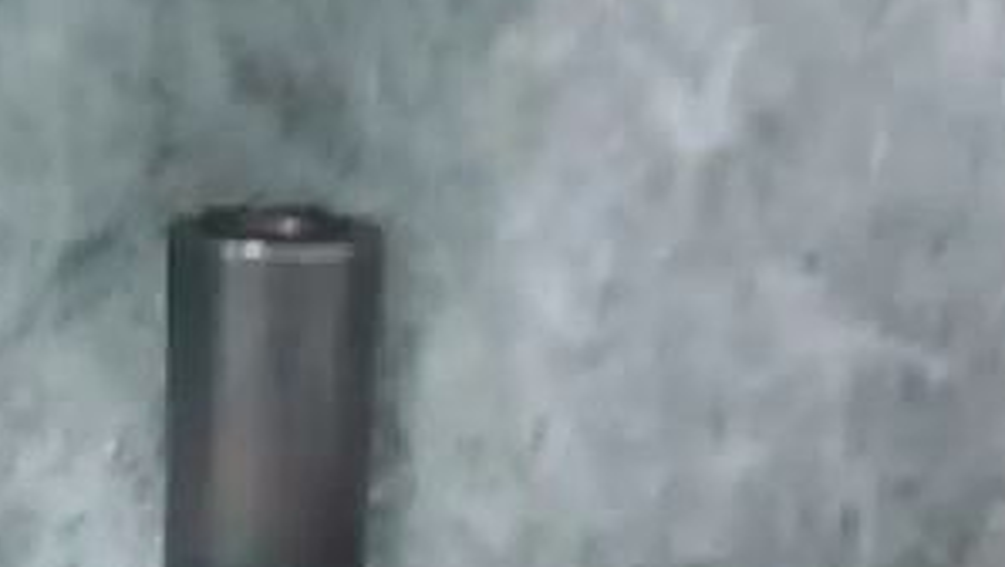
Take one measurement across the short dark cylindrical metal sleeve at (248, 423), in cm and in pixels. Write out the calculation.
True size ≈ 1.9 cm
Opposite edges: (166, 423), (372, 423)
Size in pixels = 372 - 166 = 206 px
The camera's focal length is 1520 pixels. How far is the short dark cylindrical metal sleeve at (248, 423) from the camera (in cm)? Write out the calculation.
Distance from the camera = focal length * true size / size in pixels = 1520 * 1.9 / 206 = 14.0 cm
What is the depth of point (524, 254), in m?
0.148
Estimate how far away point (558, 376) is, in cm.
15.2
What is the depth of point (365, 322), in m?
0.138
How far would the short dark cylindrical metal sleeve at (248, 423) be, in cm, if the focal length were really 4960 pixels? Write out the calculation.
Distance from the camera = focal length * true size / size in pixels = 4960 * 1.9 / 206 = 45.7 cm
